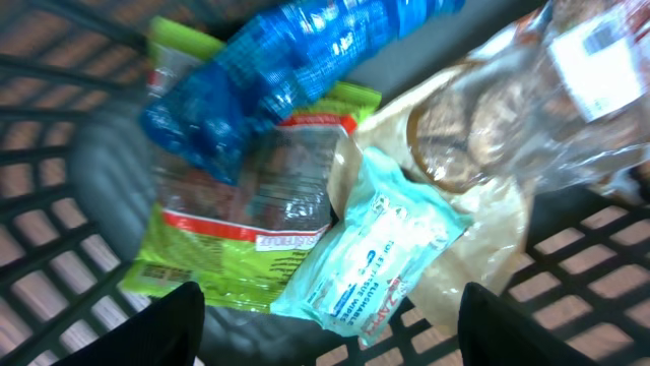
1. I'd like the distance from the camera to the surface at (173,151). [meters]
0.185 meters, roughly.
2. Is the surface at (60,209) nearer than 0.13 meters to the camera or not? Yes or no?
No
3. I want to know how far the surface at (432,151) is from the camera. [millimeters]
About 208 millimeters.
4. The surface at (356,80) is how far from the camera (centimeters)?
Maybe 21.0 centimeters.
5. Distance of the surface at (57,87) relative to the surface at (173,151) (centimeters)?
I get 6.1 centimeters.
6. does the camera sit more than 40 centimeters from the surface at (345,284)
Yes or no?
No
